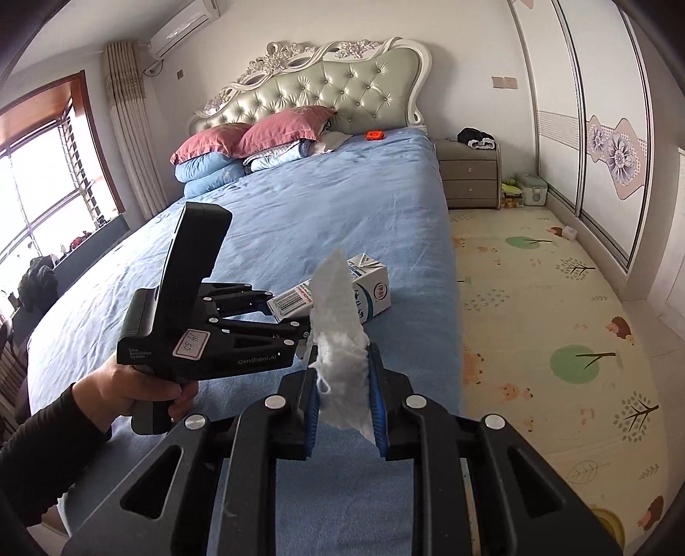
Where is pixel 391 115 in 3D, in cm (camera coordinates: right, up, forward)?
(33.3, 114.9, 145.9)

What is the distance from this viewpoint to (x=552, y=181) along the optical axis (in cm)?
124.0

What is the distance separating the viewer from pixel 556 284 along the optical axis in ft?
2.756

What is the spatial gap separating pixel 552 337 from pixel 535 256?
1.691 feet

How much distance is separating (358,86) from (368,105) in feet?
0.545

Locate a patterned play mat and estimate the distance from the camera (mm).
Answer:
(557, 325), 699 mm

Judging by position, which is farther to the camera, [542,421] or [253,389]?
[542,421]

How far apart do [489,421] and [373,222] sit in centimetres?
40.8

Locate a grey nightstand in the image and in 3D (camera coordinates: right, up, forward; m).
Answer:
(469, 175), at (0.788, 0.688, 1.379)

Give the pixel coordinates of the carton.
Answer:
(373, 295)

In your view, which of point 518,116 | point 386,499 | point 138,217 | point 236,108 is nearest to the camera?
point 386,499

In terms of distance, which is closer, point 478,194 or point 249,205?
point 249,205

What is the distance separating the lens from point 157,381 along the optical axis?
0.143m

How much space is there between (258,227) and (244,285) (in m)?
0.346

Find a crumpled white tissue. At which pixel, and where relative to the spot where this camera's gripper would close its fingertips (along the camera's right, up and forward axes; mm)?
(338, 325), offset (-2, 18, 1)

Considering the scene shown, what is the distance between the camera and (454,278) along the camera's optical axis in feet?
1.061

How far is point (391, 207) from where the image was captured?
0.479 meters

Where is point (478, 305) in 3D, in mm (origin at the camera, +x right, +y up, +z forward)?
(513, -67, 887)

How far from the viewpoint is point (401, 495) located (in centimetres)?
12.5

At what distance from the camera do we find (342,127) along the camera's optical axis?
1.593 metres

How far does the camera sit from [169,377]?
0.496ft
